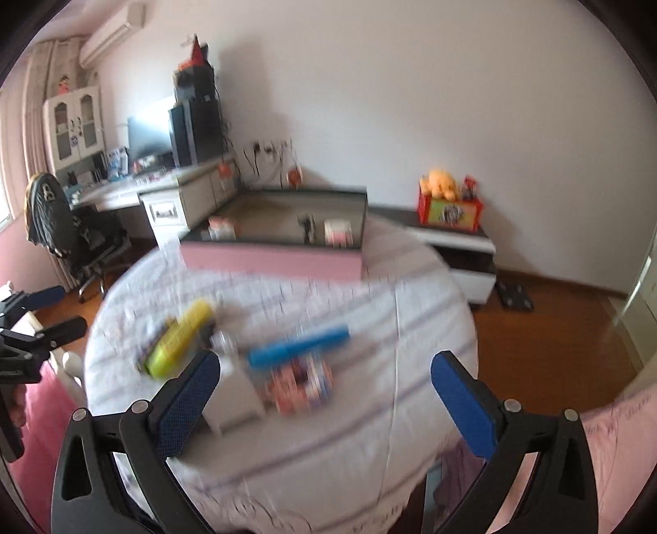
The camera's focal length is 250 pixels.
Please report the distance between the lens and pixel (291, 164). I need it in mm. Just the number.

1347

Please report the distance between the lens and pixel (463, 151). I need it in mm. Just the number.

1094

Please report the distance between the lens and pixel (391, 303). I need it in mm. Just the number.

301

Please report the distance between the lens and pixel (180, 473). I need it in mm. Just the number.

138

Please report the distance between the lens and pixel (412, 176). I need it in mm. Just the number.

1256

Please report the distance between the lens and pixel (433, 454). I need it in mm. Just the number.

157

